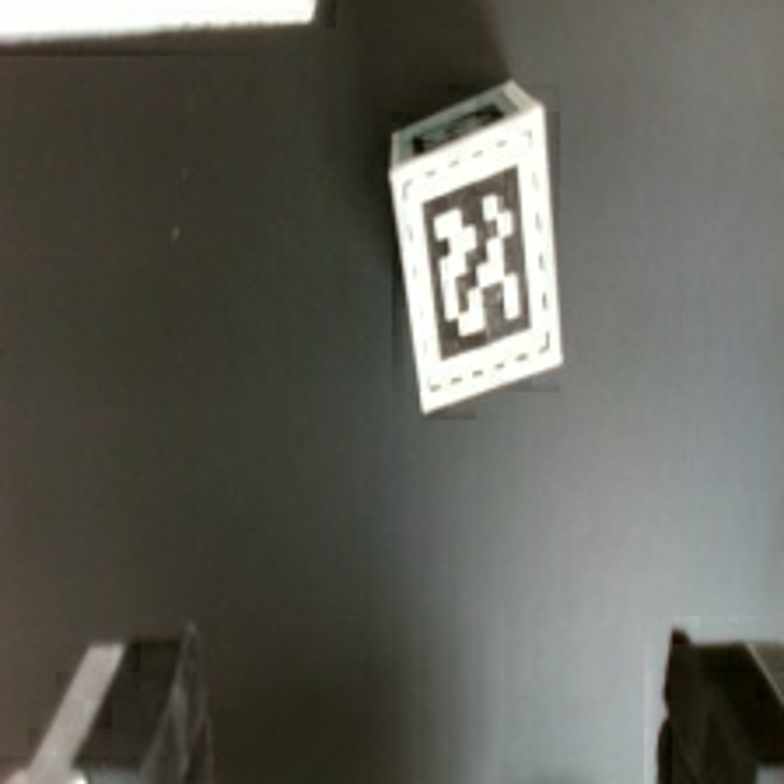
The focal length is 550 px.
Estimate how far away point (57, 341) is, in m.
0.150
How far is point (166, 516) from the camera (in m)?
0.161
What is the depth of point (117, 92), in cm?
13.7
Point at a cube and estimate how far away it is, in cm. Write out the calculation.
Position in the image: (470, 180)
Opposite edges: (404, 255), (550, 236)
Size in the image = √((550 - 404)² + (255 - 236)²) = 147 px
Physical size ≈ 3.0 cm
Depth = focal length × physical size / size in the image = 550 × 3.0 / 147 = 11.2 cm
